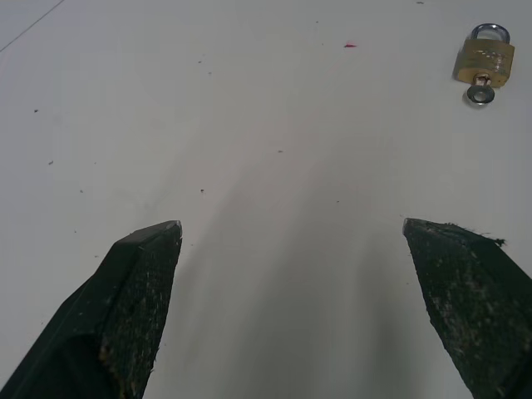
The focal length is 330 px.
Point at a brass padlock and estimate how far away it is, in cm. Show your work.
Pixel: (485, 58)
Edge pixels: (461, 53), (509, 74)
Size in pixels = √((509 - 461)² + (74 - 53)²) = 52 px
True size ≈ 2.6 cm
Distance = focal length · true size / size in pixels = 330 · 2.6 / 52 = 16.5 cm
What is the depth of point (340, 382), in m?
0.11
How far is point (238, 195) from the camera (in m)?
0.15
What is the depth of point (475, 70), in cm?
16.4
